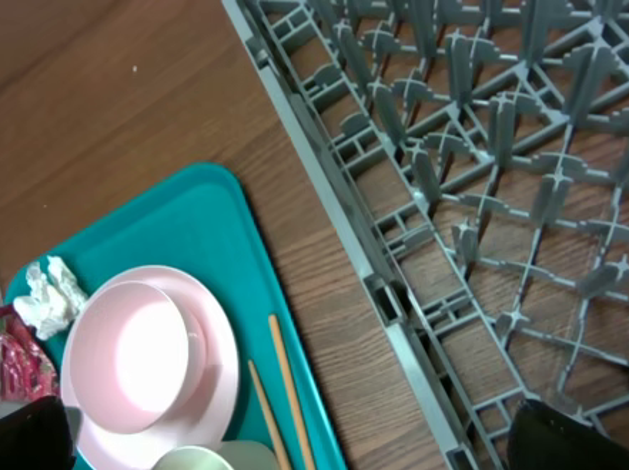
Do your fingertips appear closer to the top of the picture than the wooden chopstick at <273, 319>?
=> no
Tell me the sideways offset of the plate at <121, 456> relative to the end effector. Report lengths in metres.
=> 0.143 m to the left
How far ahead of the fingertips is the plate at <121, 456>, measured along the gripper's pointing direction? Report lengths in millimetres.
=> 216 mm
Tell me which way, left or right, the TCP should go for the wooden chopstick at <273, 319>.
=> left
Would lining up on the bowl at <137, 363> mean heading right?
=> no
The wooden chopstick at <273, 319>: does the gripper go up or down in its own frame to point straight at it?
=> down
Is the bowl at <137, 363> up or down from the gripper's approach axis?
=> down
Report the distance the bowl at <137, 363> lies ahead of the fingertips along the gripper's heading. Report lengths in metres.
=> 0.261 m
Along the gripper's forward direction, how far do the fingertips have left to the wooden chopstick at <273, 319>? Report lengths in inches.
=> 9.6 in
